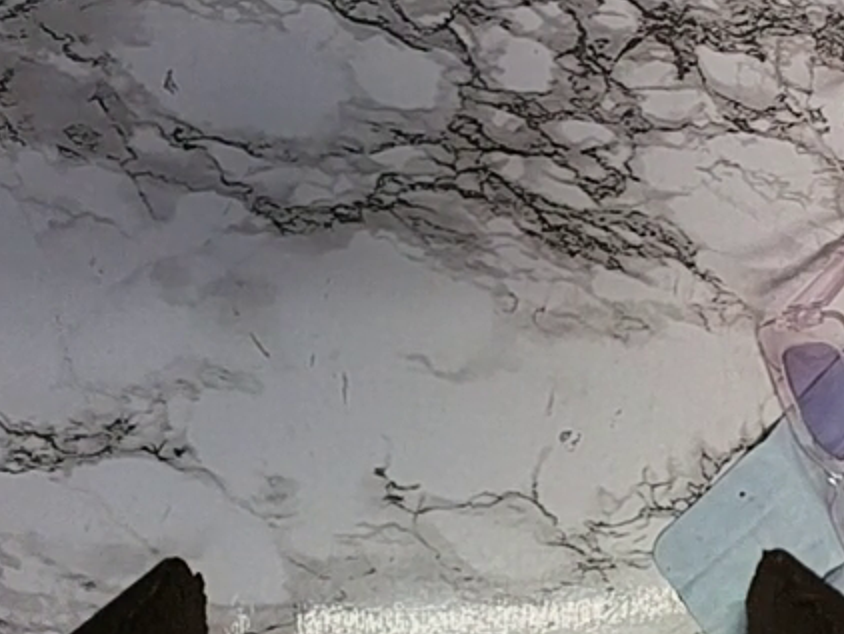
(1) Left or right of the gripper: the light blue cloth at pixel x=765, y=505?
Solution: Right
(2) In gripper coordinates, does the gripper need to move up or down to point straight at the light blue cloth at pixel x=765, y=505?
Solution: Down
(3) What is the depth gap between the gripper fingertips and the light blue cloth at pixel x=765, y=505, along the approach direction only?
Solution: Around 4.3 in
